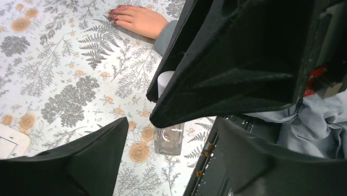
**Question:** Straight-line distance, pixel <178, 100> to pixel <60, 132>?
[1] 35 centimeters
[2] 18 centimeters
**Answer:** 1

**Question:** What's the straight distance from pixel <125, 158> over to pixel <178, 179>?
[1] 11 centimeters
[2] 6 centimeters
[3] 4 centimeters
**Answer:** 1

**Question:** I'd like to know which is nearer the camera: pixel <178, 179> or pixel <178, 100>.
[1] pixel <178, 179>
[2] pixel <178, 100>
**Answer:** 2

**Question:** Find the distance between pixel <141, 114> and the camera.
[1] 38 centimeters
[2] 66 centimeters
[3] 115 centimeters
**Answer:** 1

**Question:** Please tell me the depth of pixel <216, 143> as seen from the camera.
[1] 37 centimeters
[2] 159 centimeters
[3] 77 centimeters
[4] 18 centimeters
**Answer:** 1

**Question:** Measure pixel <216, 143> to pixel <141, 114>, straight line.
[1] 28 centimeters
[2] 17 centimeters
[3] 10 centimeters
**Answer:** 2

